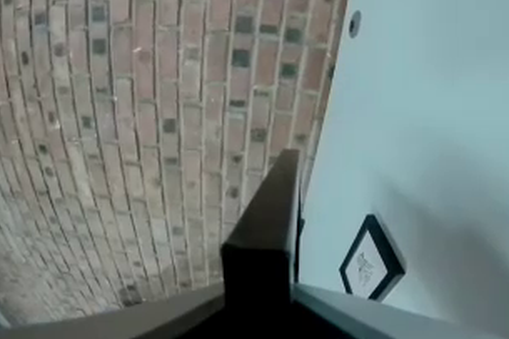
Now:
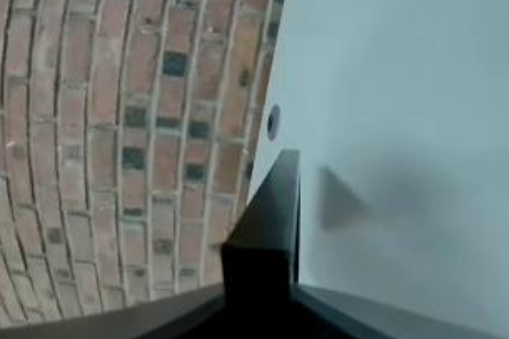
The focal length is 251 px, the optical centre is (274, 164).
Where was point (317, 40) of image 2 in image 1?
out of view
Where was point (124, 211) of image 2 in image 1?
[230, 102]
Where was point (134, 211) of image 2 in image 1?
[238, 102]
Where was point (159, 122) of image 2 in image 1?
[262, 29]
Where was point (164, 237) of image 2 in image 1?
[260, 127]
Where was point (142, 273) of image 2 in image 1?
[239, 159]
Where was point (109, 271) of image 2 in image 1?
[212, 157]
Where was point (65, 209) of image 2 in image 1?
[182, 102]
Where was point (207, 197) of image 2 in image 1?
[297, 92]
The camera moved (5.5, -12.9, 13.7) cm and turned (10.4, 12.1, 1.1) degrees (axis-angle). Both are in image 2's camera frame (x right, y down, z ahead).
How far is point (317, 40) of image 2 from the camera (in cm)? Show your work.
Match in image 1: out of view, so can't triangulate
Depth ≈ 27.2 cm
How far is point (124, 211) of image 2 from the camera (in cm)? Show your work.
Match in image 1: (230, 102)
Lens distortion: too large to triangulate
Depth ≈ 43.4 cm
